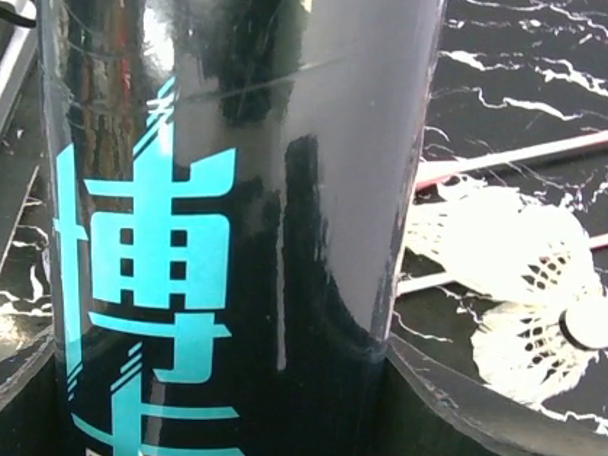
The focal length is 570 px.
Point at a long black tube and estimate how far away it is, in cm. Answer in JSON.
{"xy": [238, 48], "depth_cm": 6.7}
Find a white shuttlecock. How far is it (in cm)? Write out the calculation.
Position in the image: (534, 352)
Edge pixels: (546, 306), (556, 394)
Apparent span = sqrt((556 - 546)^2 + (394 - 306)^2) = 89 px
True span: about 5.3 cm
Distance from the camera = focal length * true span / apparent span = 570 * 5.3 / 89 = 33.9 cm
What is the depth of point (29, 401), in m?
0.09
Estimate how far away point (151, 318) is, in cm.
7.9
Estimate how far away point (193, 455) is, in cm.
8.4
